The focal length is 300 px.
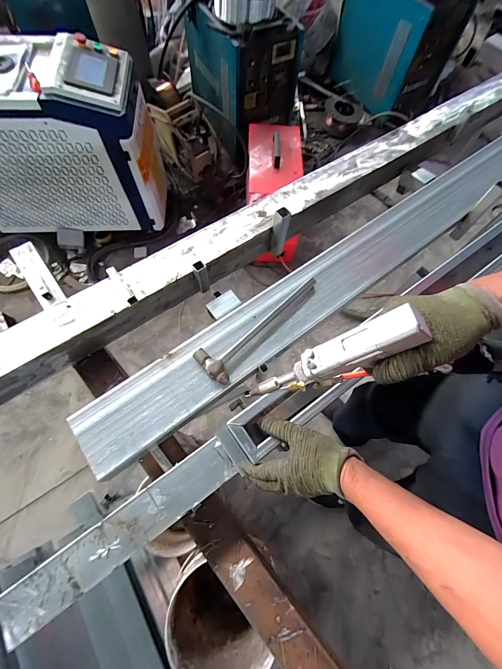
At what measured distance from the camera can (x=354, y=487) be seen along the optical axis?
386 mm

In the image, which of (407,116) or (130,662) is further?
(407,116)

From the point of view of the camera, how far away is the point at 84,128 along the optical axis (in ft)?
3.40

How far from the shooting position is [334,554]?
1.14 meters

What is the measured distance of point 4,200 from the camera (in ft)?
4.20

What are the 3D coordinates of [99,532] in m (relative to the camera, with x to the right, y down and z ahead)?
(-0.263, 0.344, 0.514)

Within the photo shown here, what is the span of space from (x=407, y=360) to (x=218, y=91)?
1.89m

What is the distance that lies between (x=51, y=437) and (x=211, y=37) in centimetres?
188.3

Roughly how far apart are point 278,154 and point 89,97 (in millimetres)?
752

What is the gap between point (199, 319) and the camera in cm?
147.4

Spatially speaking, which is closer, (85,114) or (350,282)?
(350,282)

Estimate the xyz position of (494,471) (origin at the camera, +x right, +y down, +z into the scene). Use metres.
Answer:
(0.332, 0.187, 0.405)

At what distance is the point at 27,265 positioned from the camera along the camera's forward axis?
798 mm

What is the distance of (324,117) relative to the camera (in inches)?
78.49

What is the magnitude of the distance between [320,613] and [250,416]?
1.07 m

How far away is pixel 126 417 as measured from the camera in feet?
2.01

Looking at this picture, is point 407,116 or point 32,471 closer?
point 32,471

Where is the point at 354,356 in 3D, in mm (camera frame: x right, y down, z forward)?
(112, 23, 318)

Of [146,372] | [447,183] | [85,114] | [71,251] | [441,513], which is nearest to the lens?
[441,513]

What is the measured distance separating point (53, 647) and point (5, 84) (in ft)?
5.95

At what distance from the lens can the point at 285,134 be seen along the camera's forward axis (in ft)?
4.91

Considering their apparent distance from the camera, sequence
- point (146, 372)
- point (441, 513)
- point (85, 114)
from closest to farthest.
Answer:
point (441, 513) → point (146, 372) → point (85, 114)

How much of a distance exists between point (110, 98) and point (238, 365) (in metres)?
1.03
